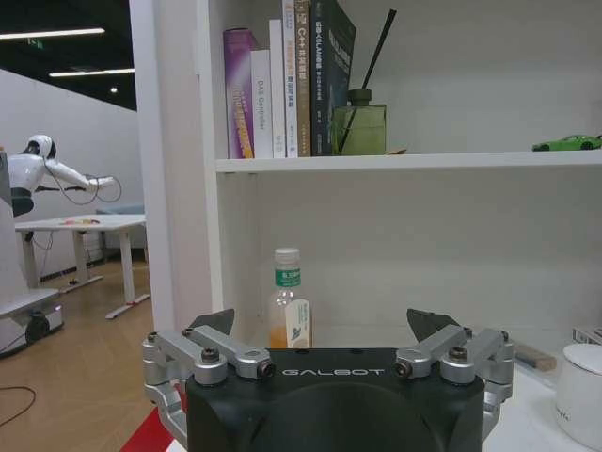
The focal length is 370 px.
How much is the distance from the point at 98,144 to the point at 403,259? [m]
5.264m

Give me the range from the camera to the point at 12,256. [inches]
94.3in

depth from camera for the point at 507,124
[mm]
708mm

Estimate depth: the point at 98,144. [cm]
494.8cm

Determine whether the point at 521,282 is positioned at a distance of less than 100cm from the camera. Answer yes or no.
yes

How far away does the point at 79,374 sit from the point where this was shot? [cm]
210.9cm

